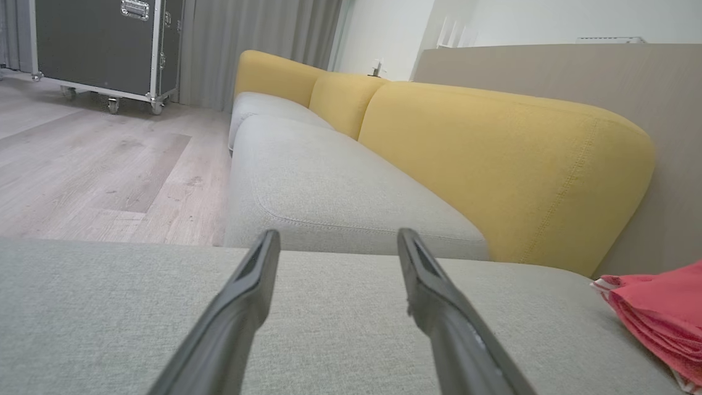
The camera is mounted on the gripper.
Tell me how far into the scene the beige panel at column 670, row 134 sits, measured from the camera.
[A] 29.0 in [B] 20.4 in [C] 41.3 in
A

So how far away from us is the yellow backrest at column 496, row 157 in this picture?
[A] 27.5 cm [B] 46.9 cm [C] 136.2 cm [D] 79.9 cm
D

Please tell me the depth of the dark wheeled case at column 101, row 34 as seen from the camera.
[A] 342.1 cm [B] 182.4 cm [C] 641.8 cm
B

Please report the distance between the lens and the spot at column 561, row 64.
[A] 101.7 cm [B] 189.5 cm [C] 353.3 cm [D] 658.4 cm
A

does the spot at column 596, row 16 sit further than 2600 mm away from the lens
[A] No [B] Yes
A

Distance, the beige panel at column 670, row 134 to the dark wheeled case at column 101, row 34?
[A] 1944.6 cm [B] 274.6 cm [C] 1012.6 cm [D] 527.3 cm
B

